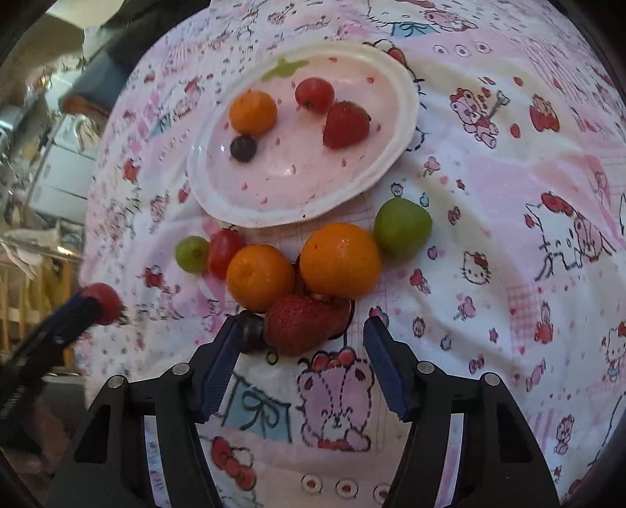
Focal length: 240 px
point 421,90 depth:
5 inches
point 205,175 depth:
7 inches
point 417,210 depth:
4 inches
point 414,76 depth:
5 inches
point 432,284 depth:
5 inches
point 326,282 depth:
5 inches
